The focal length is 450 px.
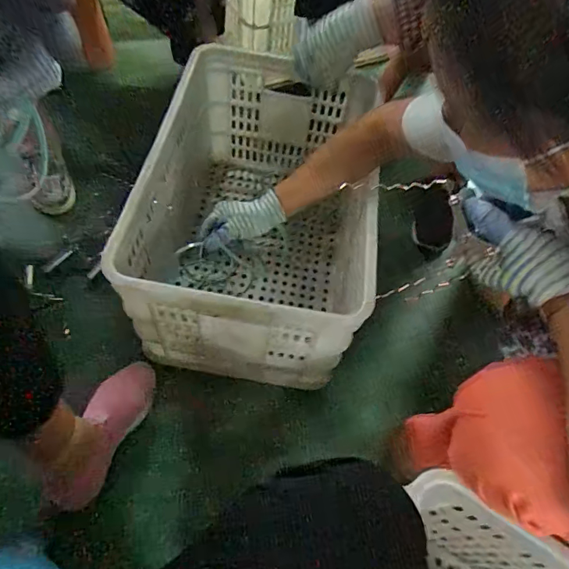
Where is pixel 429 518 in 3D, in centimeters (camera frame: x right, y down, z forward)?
(18.9, 30.5, 59.0)

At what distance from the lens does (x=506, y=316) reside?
2.259 feet

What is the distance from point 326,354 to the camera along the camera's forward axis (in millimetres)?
681

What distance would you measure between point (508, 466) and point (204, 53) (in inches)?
35.94

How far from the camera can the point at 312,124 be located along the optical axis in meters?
1.02

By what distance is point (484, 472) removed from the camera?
16.61 inches

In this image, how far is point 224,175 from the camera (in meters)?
1.13

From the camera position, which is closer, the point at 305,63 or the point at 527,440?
the point at 527,440

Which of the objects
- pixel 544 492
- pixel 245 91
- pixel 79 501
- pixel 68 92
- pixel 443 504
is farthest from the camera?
pixel 245 91

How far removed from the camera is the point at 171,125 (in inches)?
29.51

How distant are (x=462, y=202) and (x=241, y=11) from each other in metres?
1.09

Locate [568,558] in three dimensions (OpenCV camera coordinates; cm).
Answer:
(27.9, 26.9, 44.6)

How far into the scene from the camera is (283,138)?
1091 mm

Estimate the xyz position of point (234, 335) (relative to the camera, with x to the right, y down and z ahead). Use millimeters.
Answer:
(-75, 77, 682)

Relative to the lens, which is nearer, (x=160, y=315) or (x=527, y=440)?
(x=527, y=440)

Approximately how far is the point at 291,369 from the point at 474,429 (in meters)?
0.37

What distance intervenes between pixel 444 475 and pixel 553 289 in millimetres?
237

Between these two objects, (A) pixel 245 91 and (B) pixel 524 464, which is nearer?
(B) pixel 524 464

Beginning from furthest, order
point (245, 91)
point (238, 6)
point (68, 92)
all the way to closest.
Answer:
point (238, 6) → point (245, 91) → point (68, 92)

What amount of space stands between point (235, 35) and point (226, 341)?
1.07 metres

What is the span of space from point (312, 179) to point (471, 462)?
0.48m

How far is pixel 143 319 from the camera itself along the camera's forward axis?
0.68 meters

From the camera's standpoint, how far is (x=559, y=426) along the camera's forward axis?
374mm
